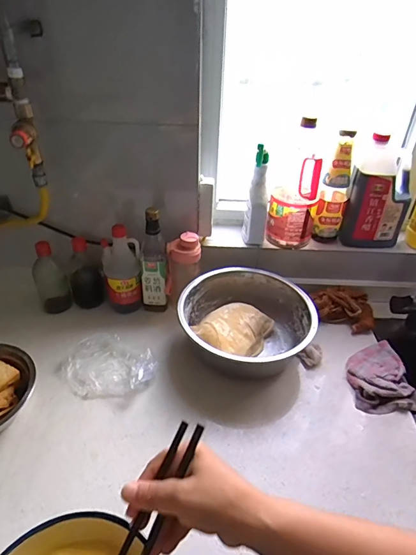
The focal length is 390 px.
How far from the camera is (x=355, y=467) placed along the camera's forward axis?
70.4 cm

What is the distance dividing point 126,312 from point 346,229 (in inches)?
24.50

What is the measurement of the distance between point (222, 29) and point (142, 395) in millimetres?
766

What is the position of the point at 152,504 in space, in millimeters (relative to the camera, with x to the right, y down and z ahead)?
(-48, 194, 331)

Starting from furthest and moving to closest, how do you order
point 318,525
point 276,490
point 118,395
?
point 118,395
point 276,490
point 318,525

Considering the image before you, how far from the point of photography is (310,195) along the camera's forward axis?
3.064 ft

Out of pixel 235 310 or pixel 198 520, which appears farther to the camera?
pixel 235 310

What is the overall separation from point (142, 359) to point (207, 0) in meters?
0.739

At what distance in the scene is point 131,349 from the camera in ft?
2.870

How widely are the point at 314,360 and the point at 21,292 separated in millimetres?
777

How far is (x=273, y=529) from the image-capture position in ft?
1.028

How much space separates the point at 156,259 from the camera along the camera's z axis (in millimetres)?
912

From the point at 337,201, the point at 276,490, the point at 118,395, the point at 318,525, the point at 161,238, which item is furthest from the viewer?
the point at 337,201

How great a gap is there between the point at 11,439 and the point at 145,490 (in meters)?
0.488

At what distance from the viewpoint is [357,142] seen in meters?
0.905

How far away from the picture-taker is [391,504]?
0.642m

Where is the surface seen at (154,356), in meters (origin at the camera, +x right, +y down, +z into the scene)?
(-0.117, 0.173, 0.850)

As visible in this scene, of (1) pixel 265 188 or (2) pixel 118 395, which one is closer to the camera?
(2) pixel 118 395

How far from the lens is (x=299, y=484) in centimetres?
67.3

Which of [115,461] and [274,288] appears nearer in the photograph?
[115,461]

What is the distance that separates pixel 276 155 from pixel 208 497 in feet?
2.546

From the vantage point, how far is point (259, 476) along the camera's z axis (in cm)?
67.7

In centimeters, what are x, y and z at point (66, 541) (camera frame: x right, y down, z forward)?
(-14.4, 27.0, 39.6)
